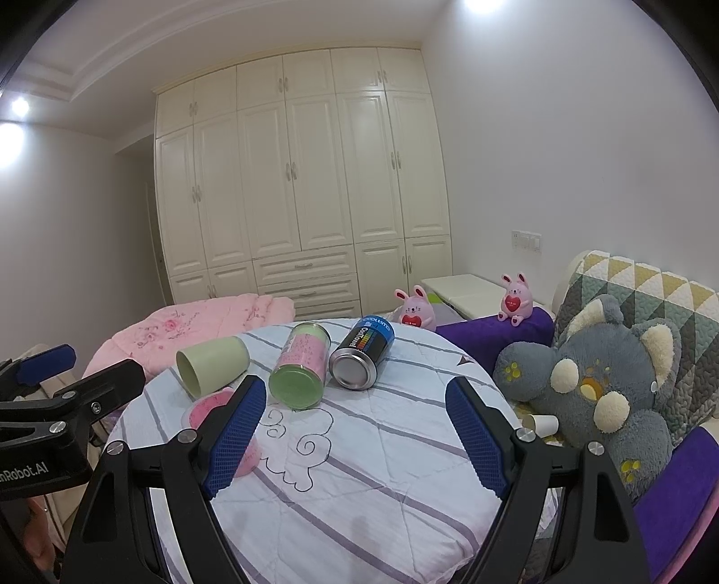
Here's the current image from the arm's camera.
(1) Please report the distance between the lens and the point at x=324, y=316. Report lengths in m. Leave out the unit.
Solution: 2.19
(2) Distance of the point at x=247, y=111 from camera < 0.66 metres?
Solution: No.
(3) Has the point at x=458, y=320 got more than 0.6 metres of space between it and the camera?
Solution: Yes.
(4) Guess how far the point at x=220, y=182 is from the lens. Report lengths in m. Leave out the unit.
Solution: 1.80
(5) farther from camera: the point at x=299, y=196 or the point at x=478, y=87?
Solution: point at x=299, y=196
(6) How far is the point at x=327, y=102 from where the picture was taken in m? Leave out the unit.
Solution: 1.69
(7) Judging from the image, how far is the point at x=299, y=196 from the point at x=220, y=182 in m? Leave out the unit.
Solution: 0.65
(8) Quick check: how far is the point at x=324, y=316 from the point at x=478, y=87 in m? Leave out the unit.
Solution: 1.99
